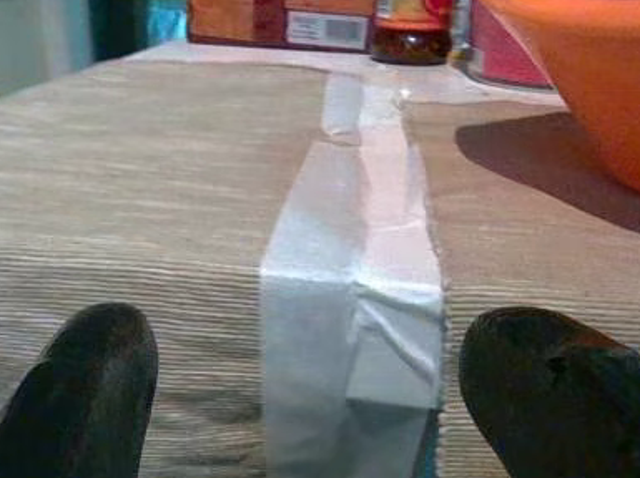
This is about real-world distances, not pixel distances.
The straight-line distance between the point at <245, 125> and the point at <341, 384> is 6 inches.
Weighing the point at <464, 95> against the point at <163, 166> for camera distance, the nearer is the point at <163, 166>.
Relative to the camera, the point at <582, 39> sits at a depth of 7 inches.
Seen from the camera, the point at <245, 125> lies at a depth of 11 inches.
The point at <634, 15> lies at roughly 7 inches from the camera.
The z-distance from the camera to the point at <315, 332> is 6 inches.
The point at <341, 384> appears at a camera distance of 7 inches.
